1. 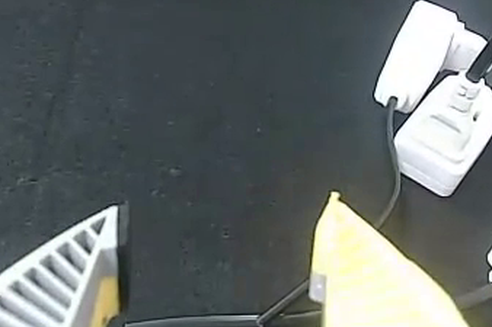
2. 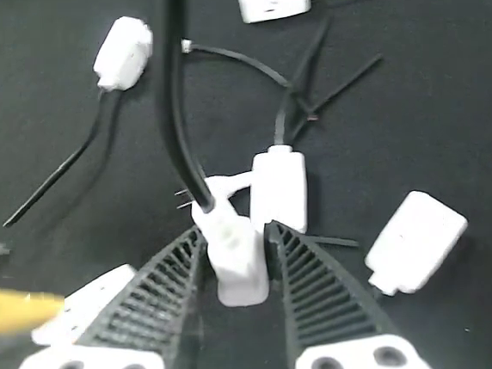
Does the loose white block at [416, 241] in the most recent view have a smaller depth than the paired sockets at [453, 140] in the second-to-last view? Yes
